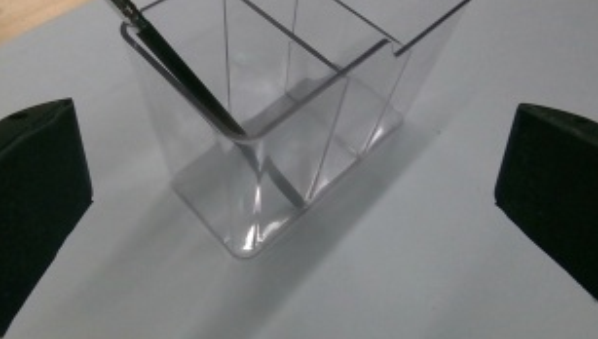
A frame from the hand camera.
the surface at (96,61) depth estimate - 25 cm
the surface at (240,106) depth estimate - 21 cm
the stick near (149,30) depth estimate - 13 cm
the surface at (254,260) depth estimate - 20 cm
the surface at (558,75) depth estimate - 28 cm
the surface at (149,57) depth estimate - 12 cm
